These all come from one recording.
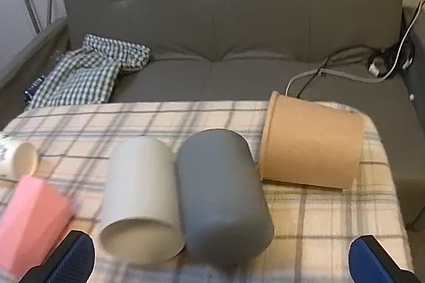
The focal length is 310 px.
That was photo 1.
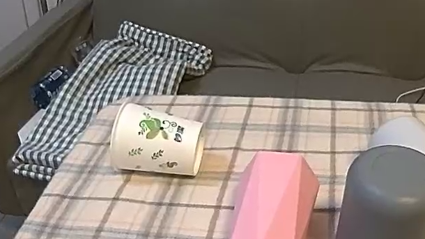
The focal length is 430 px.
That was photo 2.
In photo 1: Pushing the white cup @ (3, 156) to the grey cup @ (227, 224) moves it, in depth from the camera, closer
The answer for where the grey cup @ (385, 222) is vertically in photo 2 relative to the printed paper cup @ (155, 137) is down.
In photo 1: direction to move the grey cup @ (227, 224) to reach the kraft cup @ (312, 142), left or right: right
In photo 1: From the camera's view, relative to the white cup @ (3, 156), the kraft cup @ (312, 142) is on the right.
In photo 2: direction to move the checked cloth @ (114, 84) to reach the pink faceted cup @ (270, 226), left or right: right
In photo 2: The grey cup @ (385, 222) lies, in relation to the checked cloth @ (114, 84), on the right side of it in the image.
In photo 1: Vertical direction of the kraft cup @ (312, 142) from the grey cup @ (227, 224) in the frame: up
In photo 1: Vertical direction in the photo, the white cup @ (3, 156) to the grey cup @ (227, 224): down.
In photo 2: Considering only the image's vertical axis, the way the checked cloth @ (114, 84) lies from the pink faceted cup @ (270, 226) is up.
